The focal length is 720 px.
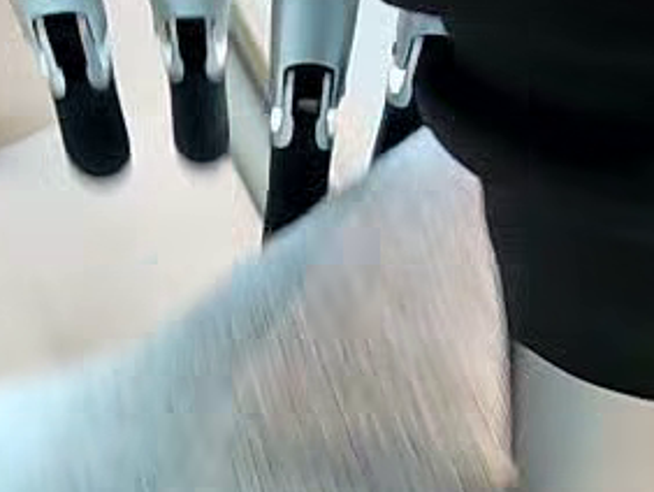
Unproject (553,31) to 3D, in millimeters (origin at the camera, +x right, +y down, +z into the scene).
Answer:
(15, -15, 52)

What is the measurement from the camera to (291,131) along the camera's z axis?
0.569ft

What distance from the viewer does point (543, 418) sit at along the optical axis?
0.07 m

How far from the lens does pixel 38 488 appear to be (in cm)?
9.4

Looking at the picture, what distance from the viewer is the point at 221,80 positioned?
176 mm

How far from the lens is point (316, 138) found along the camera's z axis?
17.4cm

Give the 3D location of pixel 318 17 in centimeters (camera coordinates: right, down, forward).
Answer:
(-0.2, -4.9, 15.7)

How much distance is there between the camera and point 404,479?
94mm

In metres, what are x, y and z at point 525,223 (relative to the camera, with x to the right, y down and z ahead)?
(0.016, -0.002, 0.061)

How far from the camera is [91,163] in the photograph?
16.4 centimetres

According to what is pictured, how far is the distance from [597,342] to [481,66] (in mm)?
24

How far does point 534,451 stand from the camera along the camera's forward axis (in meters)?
0.07

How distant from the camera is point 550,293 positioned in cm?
6.3

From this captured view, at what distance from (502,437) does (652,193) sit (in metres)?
0.05
